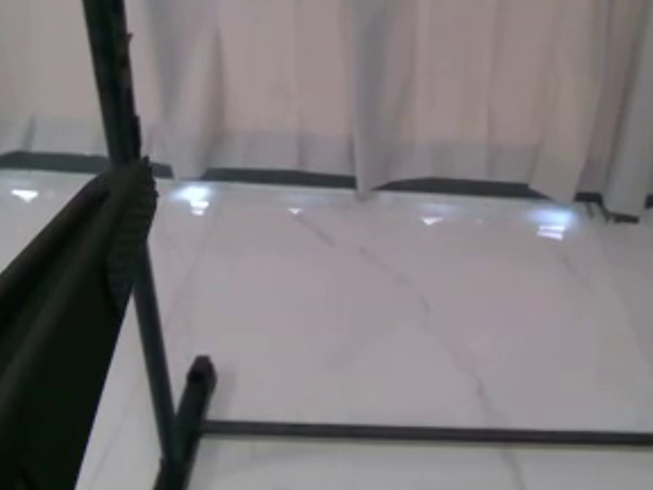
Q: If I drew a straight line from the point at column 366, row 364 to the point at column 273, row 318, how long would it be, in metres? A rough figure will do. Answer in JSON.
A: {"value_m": 0.19}
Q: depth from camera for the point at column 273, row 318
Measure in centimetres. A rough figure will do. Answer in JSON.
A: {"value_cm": 126}
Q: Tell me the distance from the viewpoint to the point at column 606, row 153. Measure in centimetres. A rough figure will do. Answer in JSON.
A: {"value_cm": 149}
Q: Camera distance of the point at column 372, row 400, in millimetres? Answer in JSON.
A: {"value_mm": 1103}
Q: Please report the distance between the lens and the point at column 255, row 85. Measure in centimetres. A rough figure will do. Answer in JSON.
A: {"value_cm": 156}
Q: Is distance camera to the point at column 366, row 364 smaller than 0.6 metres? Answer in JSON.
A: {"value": false}
